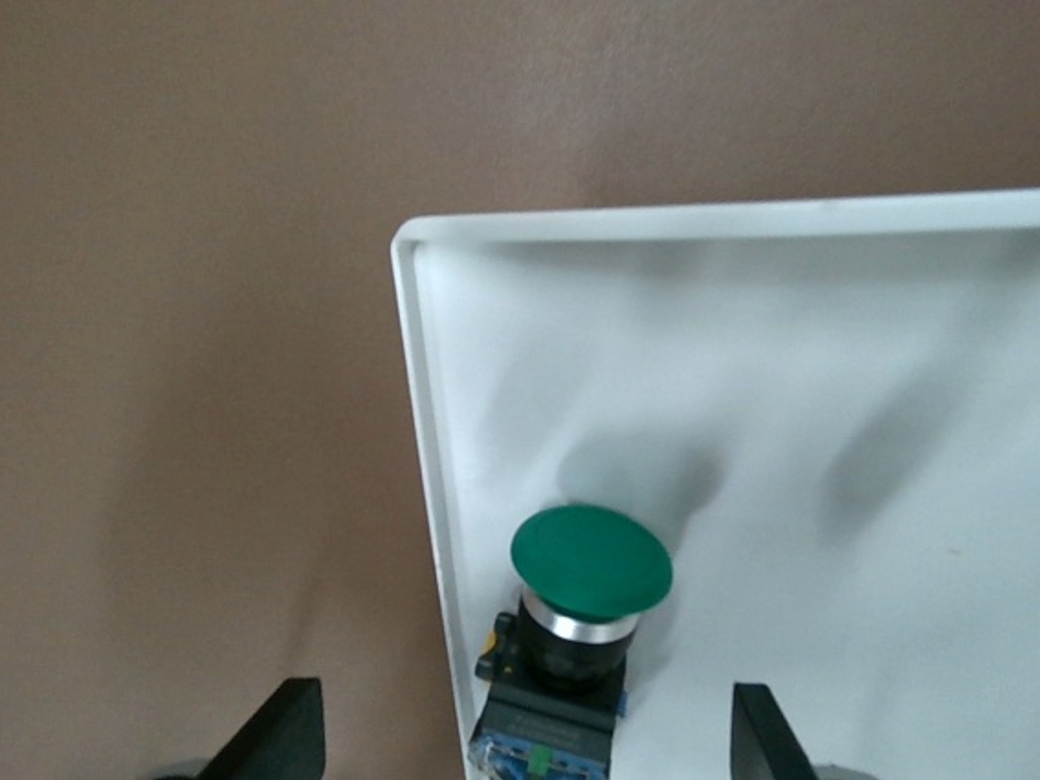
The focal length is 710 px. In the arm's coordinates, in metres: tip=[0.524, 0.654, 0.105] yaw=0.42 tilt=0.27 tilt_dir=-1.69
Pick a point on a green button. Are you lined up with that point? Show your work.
Green button: at (573, 639)
Where the gripper would land: (549, 647)
Error right in the picture ≈ 0.007 m
Error up in the picture ≈ 0.003 m
Picture right, in the arm's axes = (cos(yaw), sin(yaw)) = (cos(0.42), sin(0.42)) = (0.913, 0.408)
Picture up, in the arm's axes = (-sin(yaw), cos(yaw)) = (-0.408, 0.913)
Move = error right · picture right + error up · picture up = 0.007 · (0.913, 0.408) + 0.003 · (-0.408, 0.913) = (0.005, 0.006) m
Goal = tip + move = (0.524, 0.654) + (0.005, 0.006) = (0.529, 0.660) m
Length of the move = √(0.005² + 0.006²) = 0.008 m
Lined up (within 0.02 m)? 0.008 < 0.02, so yes
